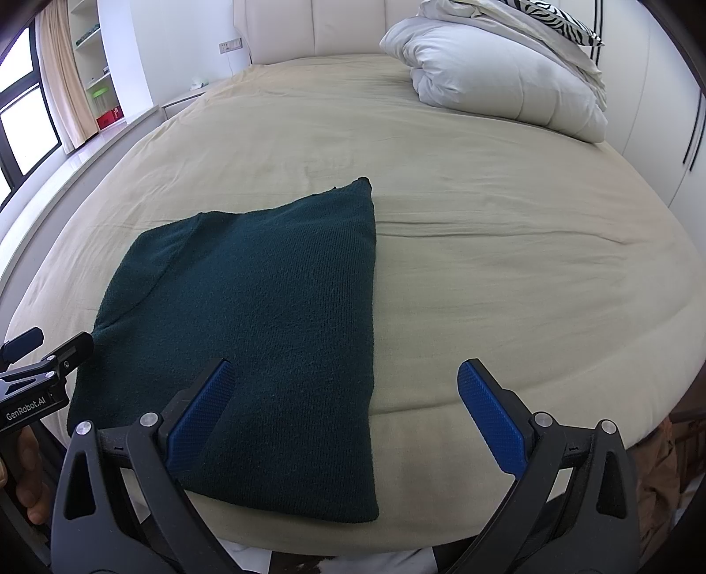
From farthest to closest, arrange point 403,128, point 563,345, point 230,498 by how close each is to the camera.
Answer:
1. point 403,128
2. point 563,345
3. point 230,498

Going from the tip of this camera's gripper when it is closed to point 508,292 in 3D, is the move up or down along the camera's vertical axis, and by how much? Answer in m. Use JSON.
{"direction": "up", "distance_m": 0.034}

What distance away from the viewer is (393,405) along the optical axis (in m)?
0.169

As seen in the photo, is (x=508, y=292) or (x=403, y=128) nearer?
(x=508, y=292)

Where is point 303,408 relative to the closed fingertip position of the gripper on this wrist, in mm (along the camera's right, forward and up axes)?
(-26, 9, -29)

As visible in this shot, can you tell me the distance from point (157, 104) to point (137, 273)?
2.016m

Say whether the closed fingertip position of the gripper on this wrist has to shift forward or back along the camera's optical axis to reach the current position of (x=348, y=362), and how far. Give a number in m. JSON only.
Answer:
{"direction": "forward", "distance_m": 0.029}

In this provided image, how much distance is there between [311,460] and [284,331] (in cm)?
8.1

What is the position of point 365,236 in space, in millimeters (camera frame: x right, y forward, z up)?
(14, 225, 45)

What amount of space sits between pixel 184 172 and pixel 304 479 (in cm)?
45.5

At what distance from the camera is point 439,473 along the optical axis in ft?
0.454

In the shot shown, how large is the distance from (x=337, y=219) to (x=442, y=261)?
10.4 cm

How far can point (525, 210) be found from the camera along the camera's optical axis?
28.8cm

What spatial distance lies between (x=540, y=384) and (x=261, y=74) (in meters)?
1.467

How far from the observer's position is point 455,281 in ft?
0.745

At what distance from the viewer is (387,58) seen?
1.098 m

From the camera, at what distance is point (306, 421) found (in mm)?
135

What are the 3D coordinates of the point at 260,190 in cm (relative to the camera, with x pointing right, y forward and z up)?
(-11.0, 31.0, 12.4)

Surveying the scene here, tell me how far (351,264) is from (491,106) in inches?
22.09

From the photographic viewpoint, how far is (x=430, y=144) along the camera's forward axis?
0.389 meters

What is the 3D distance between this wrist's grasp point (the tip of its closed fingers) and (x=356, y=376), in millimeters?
30

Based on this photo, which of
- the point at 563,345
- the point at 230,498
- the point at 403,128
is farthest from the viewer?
the point at 403,128

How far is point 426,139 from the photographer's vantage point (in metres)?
0.397

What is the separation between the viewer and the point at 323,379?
149 mm

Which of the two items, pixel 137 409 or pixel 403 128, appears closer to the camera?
pixel 137 409

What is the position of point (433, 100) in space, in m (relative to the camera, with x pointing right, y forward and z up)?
(0.201, 0.502, 0.448)

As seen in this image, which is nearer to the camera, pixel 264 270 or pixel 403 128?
pixel 264 270
